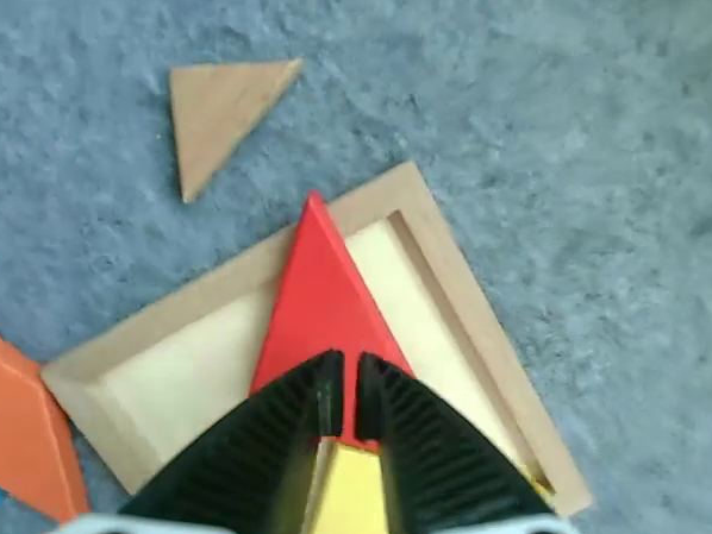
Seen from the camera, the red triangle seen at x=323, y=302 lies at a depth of 0.14 meters.
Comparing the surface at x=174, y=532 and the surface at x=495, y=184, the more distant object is the surface at x=495, y=184.
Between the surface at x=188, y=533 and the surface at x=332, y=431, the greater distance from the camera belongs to the surface at x=332, y=431.
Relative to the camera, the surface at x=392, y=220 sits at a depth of 0.15 meters.
